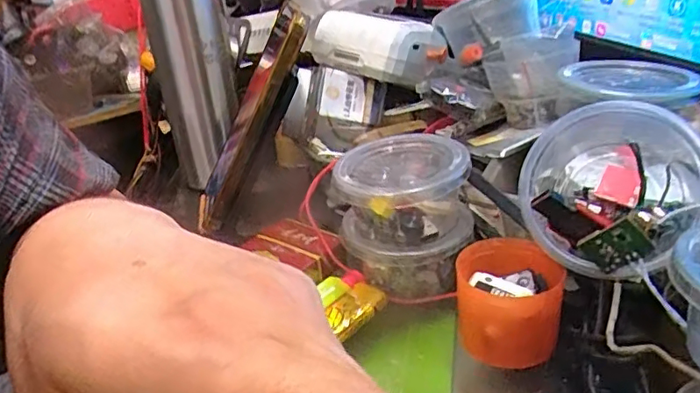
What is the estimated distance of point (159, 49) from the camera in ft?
1.538

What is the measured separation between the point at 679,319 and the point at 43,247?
237mm

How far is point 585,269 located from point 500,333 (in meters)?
0.051

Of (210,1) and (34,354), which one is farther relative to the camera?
(210,1)

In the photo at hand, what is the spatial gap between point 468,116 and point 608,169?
5.02 inches

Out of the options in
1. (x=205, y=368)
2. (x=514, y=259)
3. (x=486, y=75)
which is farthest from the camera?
(x=486, y=75)

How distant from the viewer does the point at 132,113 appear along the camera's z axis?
0.820 metres

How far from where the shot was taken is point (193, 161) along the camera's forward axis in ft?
1.663

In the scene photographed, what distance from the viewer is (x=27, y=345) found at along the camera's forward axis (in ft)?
0.480

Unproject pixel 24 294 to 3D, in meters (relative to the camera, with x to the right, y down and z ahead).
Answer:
(-0.095, 0.029, 0.163)

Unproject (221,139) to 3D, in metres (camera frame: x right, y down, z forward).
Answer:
(-0.118, -0.053, 0.513)

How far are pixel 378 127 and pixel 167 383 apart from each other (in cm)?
30.7

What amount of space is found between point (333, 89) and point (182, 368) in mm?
318

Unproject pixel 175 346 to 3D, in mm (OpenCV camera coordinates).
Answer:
(-40, 35, 129)

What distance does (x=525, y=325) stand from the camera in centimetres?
26.5

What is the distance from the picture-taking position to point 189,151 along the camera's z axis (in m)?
0.504

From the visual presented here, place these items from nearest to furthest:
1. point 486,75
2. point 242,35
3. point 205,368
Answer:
point 205,368
point 486,75
point 242,35

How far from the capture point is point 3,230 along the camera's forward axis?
0.940 feet

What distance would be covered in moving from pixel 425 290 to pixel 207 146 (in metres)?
0.264

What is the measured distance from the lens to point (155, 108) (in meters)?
0.725

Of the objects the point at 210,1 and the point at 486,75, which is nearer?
the point at 486,75

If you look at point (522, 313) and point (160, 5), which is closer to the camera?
point (522, 313)

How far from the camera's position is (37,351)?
0.142 metres
